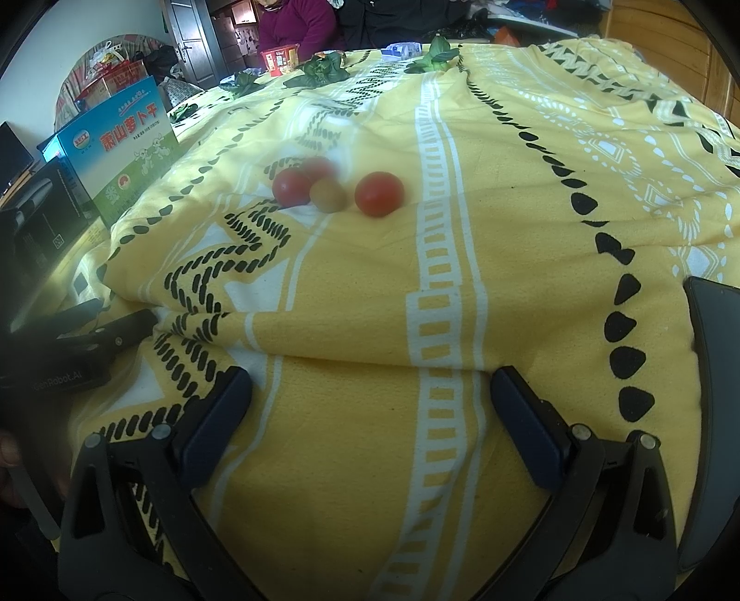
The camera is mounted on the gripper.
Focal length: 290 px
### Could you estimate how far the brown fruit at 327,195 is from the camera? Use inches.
6.6 inches

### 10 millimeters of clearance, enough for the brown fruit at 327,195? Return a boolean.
false

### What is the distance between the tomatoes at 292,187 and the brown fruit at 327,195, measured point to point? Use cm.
3.2 centimeters

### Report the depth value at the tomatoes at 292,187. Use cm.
18.1 centimeters

